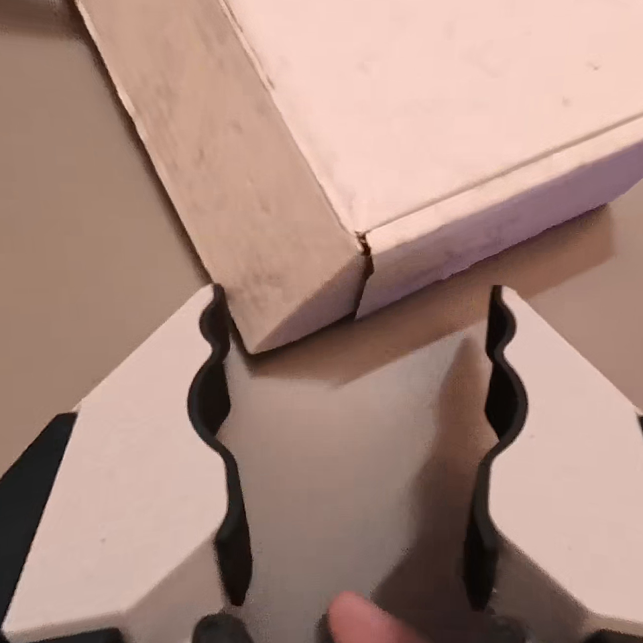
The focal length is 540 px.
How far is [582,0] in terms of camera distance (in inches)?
5.40

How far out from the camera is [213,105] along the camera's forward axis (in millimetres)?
144

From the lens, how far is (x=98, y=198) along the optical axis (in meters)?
0.176

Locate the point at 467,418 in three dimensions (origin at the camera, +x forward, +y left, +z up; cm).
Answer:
(16.0, -4.5, -3.0)

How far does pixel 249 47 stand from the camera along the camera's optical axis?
0.128 meters

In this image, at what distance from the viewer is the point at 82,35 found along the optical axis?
0.194 meters

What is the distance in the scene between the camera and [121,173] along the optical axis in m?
0.179

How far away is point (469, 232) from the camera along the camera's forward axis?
0.132m

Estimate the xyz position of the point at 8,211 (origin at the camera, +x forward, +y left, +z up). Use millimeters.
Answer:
(173, 94, 33)

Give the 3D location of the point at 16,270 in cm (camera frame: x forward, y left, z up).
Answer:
(16.8, 9.0, 1.5)

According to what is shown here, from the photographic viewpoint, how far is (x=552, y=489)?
0.240 ft

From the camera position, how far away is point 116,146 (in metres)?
0.182
